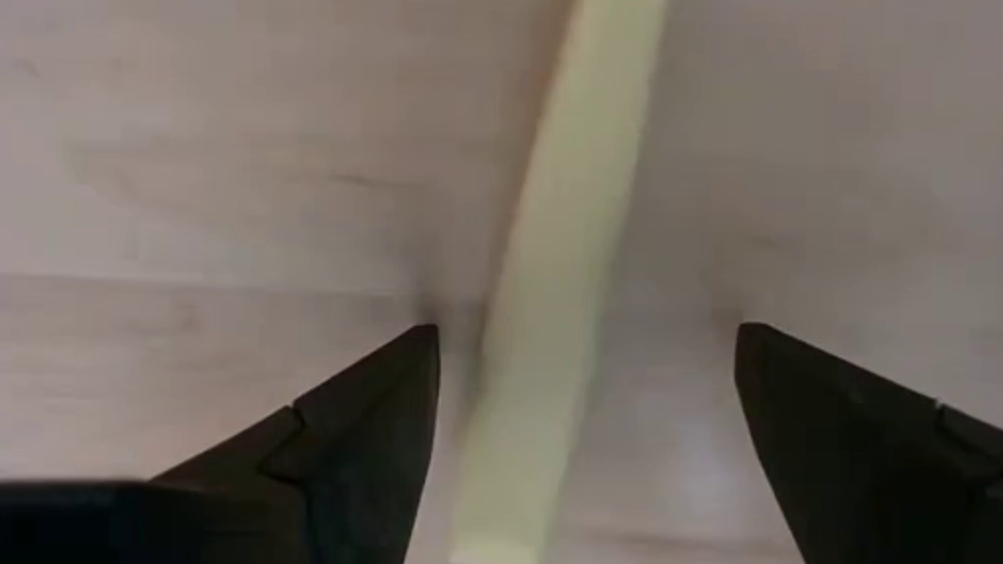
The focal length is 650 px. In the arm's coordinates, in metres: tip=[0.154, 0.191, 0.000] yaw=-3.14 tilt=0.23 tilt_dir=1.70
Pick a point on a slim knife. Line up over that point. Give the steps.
Slim knife: pixel (561, 279)
Where the gripper would land: (585, 340)
Gap right in the picture ≈ -0.005 m
Gap up in the picture ≈ 0.011 m
Picture right, in the arm's axes = (cos(yaw), sin(yaw)) = (cos(-3.14), sin(-3.14)) = (-1.000, -0.002)
Picture up, in the arm's axes = (-sin(yaw), cos(yaw)) = (0.002, -1.000)
Move = gap right × picture right + gap up × picture up = -0.005 × (-1.000, -0.002) + 0.011 × (0.002, -1.000) = (0.005, -0.011) m
New position = tip + move = (0.154, 0.191) + (0.005, -0.011) = (0.159, 0.180) m
Length of the move = √(0.005² + (-0.011)²) = 0.012 m
Lined up to begin with (within 0.02 m)? 0.012 < 0.02, so yes
